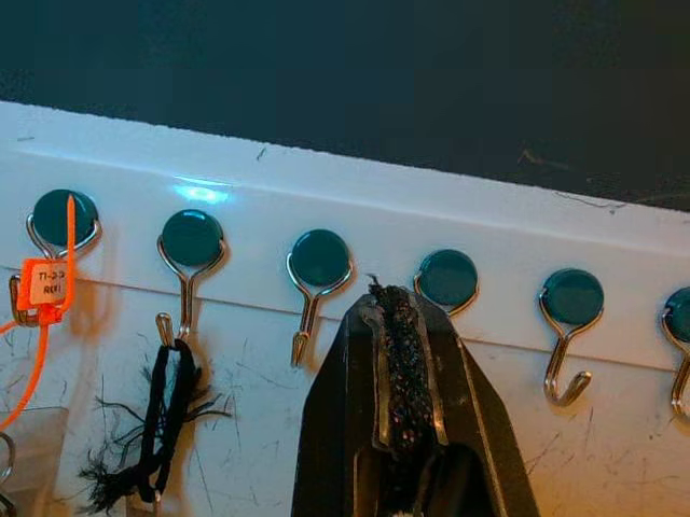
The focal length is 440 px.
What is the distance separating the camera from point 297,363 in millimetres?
139

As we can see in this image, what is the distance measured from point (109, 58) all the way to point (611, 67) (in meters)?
0.170

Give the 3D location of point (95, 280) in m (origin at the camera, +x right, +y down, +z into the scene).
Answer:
(-0.080, 0.008, 0.138)

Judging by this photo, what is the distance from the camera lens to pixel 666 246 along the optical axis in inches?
5.75

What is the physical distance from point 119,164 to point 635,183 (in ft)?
0.563

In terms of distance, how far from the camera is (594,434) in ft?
0.472

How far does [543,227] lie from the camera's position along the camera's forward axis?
0.472ft

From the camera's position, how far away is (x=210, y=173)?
140 millimetres

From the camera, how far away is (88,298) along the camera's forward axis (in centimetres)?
13.8

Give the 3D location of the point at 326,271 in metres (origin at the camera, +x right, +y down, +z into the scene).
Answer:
(-0.006, 0.006, 0.136)

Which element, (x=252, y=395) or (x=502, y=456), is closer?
(x=502, y=456)

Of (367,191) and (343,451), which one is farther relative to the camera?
(367,191)

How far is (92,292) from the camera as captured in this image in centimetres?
13.8

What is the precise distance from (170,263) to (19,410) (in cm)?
5.9

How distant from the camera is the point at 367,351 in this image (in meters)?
0.081

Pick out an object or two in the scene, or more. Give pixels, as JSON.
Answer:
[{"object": "black cord", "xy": [396, 357]}]

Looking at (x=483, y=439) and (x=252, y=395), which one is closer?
(x=483, y=439)

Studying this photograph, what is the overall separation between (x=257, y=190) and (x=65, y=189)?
0.061m
